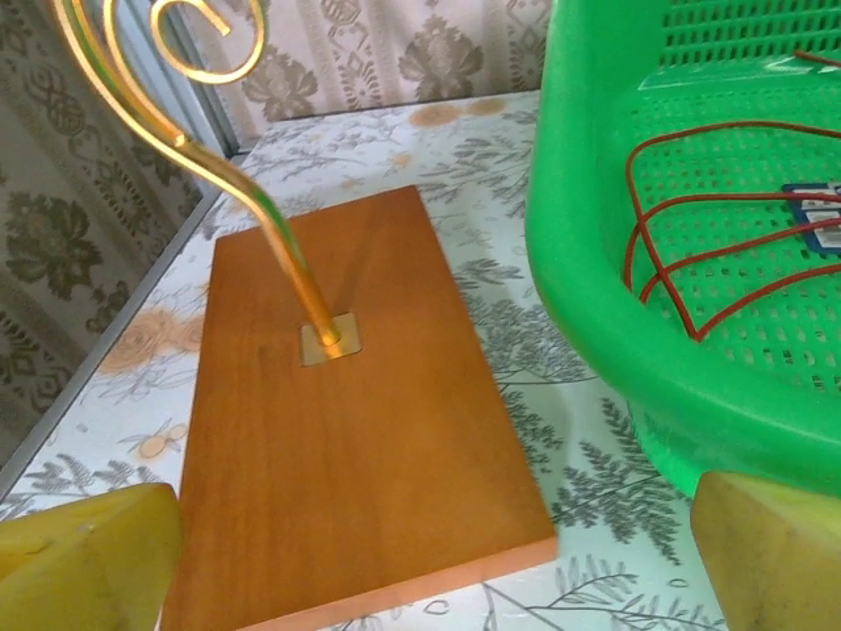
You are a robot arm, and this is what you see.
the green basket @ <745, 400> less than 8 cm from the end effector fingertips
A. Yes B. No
A. Yes

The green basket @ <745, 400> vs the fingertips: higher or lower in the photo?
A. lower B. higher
B. higher

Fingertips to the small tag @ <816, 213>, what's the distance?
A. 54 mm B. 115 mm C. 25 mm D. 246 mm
D. 246 mm

